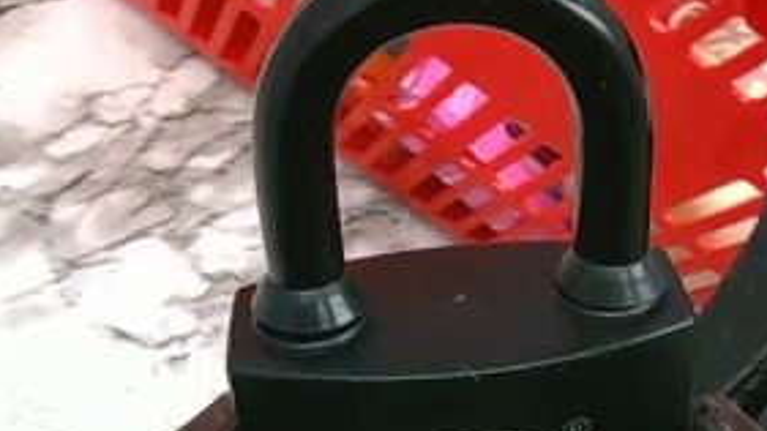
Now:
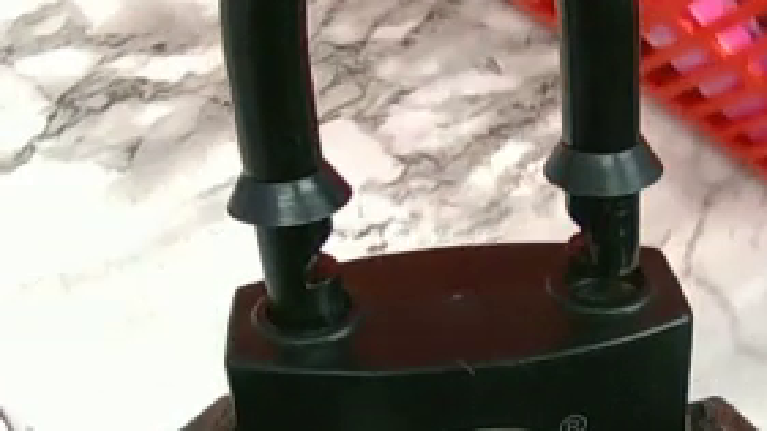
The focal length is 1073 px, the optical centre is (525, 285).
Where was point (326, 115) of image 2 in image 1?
[136, 233]
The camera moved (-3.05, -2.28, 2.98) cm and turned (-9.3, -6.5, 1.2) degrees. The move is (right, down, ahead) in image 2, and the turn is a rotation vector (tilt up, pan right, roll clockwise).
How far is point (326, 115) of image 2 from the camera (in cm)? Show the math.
In image 1: (136, 233)
Lens distortion: small
Without the rotation = (136, 233) rotated by (9.3, 6.5, -1.2) degrees = (260, 67)
Parallax in x = 260 - 326 = -66 px
Pixels from centre = 260 - 525 = -265 px
Depth = (focal length * move right - pixels from centre * move ahead) / parallax = (1073 * (-3.05) - (-265) * 2.98) / (-66) = (-3272.65 - (-789.7)) / (-66) = -2482.95 / (-66) = 37.6 cm
